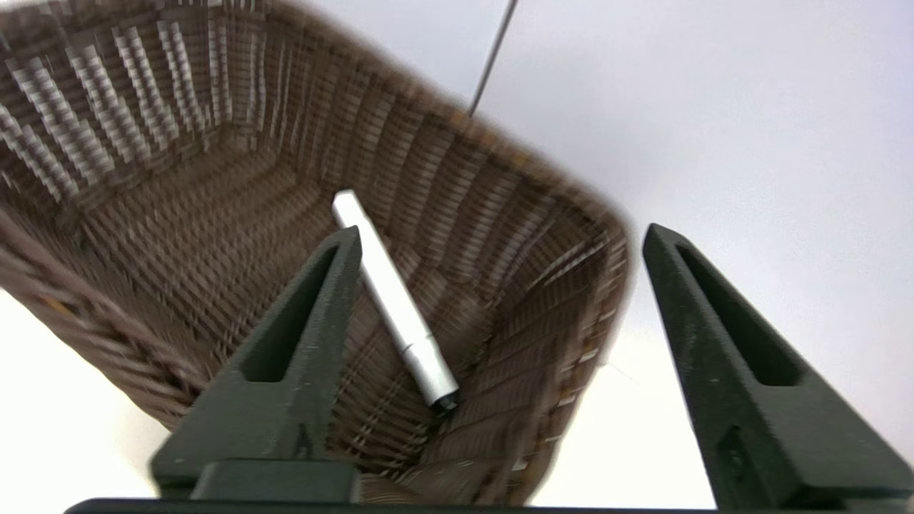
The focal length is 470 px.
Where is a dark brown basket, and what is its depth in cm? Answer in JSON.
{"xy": [178, 215], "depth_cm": 27.3}
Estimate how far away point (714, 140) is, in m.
0.20
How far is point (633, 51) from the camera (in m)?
0.20
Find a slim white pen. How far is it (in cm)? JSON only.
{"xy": [393, 300], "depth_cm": 26.4}
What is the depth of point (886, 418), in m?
0.23
